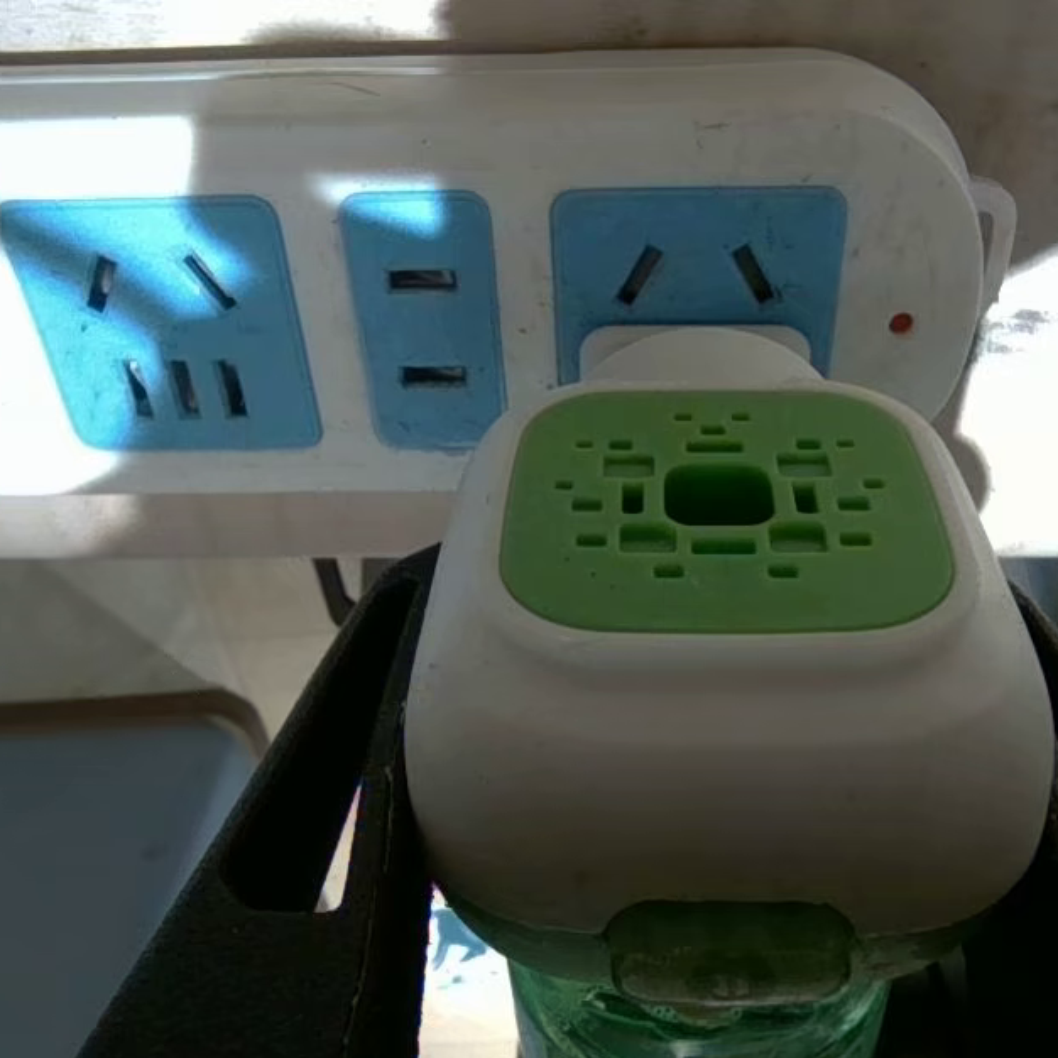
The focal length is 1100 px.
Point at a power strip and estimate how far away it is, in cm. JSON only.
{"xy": [171, 276], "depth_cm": 13.0}
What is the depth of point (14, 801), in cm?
120.2
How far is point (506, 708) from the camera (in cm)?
7.9
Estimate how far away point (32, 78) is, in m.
0.124
